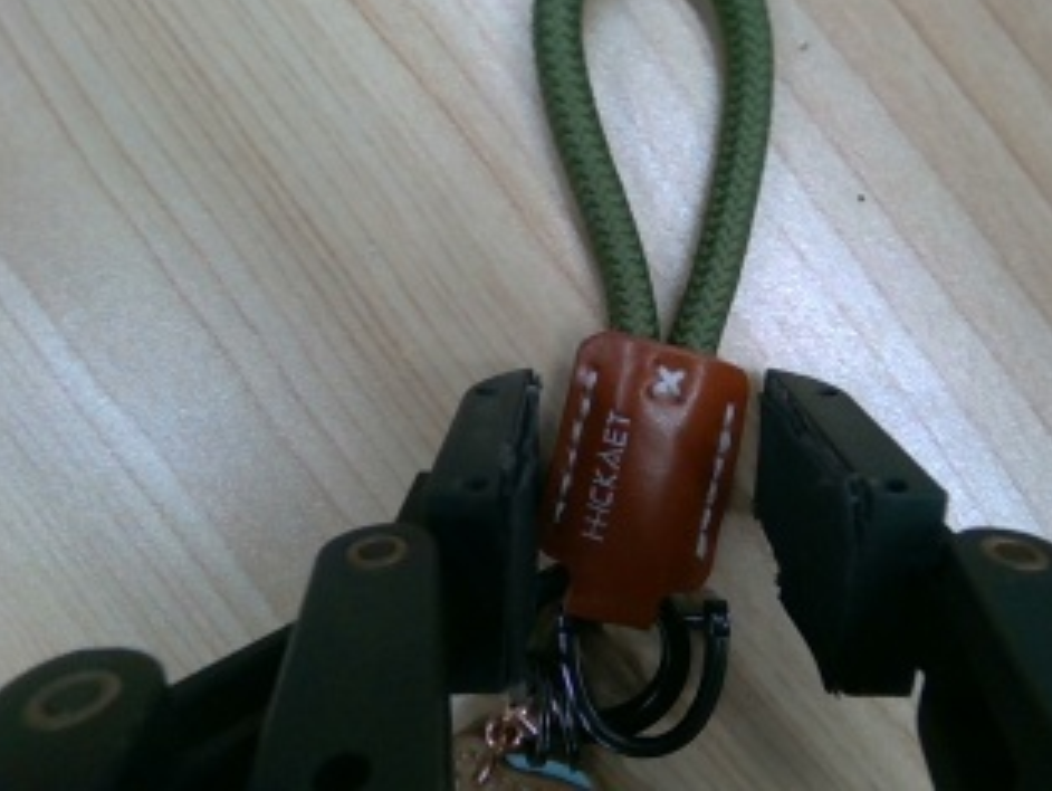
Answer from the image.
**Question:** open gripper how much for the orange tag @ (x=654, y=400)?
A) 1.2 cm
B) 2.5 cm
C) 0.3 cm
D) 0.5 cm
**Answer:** B)

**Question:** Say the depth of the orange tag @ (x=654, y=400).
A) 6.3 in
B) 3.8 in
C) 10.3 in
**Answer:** B)

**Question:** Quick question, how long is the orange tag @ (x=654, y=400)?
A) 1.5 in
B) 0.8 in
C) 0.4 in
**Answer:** A)

